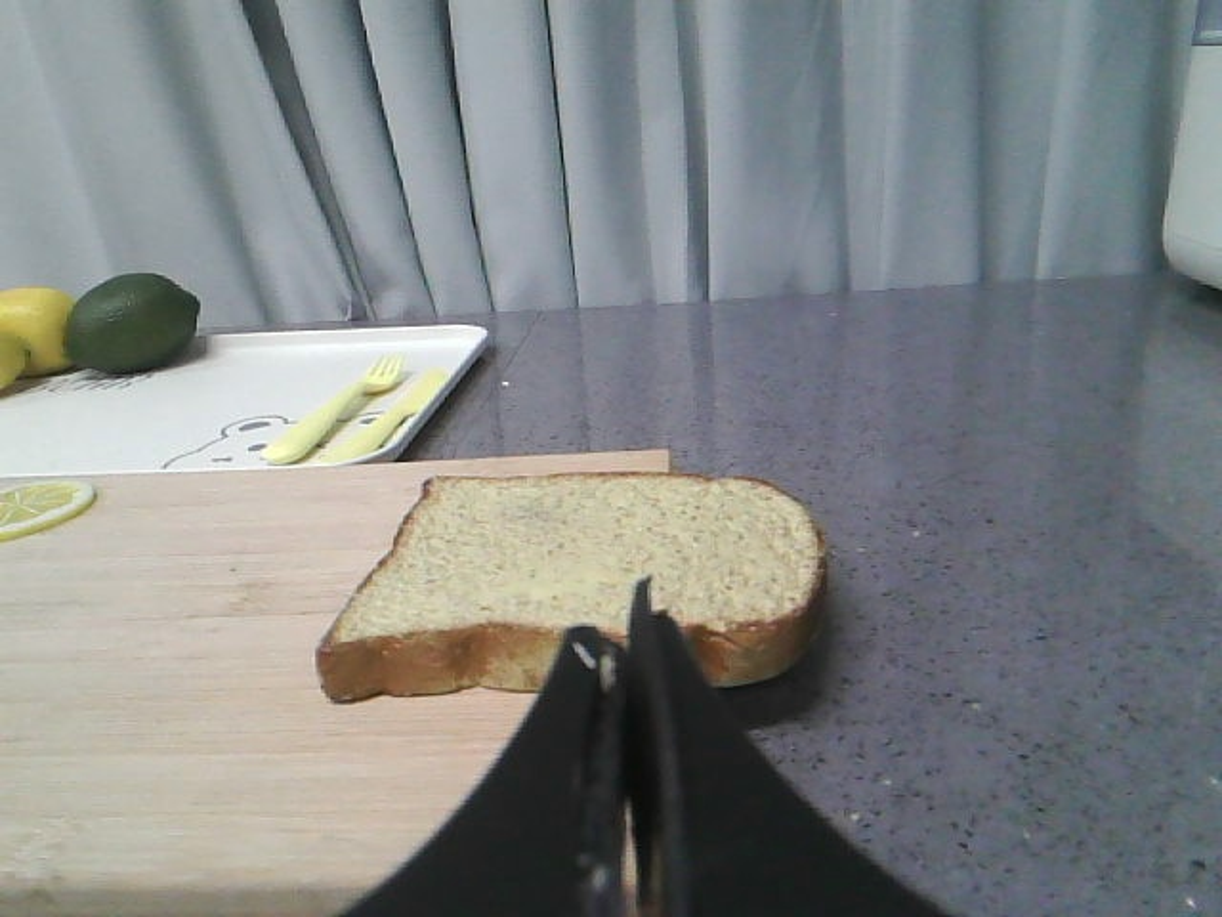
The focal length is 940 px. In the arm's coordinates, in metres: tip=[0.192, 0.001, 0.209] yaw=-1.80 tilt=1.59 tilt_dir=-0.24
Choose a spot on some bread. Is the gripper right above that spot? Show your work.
Bread: pixel (594, 568)
Going straight down, the gripper lands: below the image
Offset right in the image ≈ -0.013 m
Offset up in the image ≈ 0.159 m
Image right, in the arm's axes = (cos(yaw), sin(yaw)) = (cos(-1.80), sin(-1.80)) = (-0.227, -0.974)
Image up, in the arm's axes = (-sin(yaw), cos(yaw)) = (0.974, -0.227)
Move = offset right × image right + offset up × image up = -0.013 × (-0.227, -0.974) + 0.159 × (0.974, -0.227) = (0.158, -0.023) m
Target = tip + move = (0.192, 0.001) + (0.158, -0.023) = (0.350, -0.022) m
Distance to move = √(0.158² + (-0.023)²) = 0.160 m
Lined up (within 0.02 m)? 0.160 ≥ 0.02, so no
